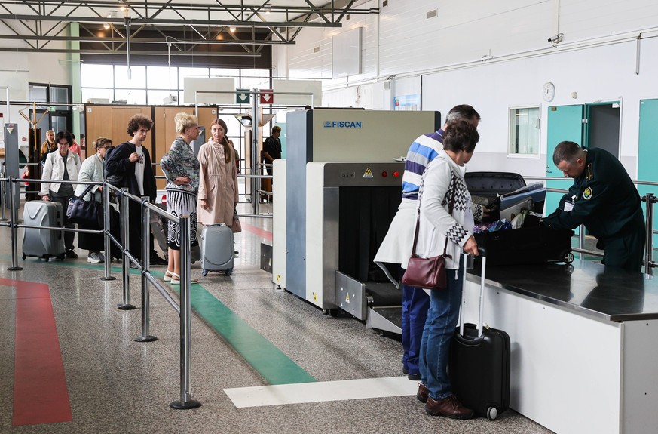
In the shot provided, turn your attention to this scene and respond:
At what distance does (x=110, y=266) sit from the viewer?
8.07 m

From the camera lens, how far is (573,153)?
4508 millimetres

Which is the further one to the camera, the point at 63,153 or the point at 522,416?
the point at 63,153

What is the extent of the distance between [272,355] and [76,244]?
6325mm

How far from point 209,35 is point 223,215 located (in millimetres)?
16505

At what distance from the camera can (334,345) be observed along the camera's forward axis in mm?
5285

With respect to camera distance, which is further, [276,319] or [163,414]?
[276,319]

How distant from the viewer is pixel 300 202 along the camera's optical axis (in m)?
6.48

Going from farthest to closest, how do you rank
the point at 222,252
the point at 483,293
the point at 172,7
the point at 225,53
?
1. the point at 225,53
2. the point at 172,7
3. the point at 222,252
4. the point at 483,293

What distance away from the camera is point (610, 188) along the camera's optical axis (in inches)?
178

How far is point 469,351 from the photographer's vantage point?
12.3 ft

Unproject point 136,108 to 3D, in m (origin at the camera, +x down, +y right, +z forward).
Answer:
(-2.15, -3.82, 14.91)

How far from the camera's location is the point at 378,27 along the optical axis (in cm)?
1958

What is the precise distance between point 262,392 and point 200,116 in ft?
37.1

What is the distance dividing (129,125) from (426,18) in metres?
10.7

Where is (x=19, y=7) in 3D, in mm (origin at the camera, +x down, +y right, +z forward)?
(-6296, -9285, 22594)

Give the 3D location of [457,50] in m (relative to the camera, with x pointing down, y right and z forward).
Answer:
(-3.45, 2.67, 15.58)

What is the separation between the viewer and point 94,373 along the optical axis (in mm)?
4578

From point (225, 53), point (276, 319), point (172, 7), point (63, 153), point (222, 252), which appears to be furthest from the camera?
point (225, 53)

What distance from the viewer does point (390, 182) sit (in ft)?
19.6

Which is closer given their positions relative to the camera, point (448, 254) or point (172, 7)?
point (448, 254)

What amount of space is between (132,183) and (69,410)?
453cm

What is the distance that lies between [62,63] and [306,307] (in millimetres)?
21651
